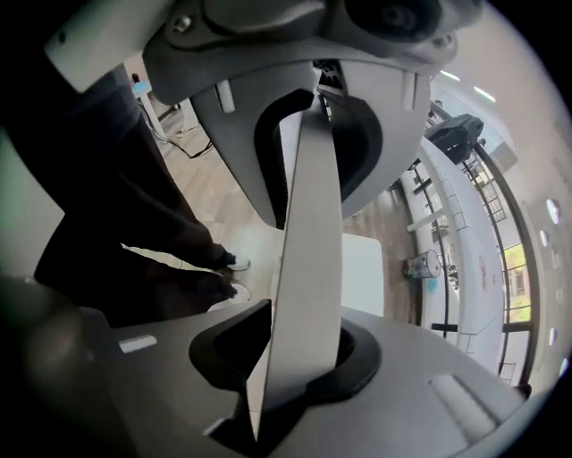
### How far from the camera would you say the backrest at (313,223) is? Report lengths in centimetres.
Around 5.4 centimetres.

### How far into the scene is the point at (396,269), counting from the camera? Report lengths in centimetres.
94.8 centimetres.

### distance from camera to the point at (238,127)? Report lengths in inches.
It's roughly 2.4 inches from the lens.

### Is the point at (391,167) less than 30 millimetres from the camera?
no

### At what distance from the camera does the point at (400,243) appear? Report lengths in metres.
It's about 1.036 metres away.

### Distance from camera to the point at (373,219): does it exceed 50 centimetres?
yes

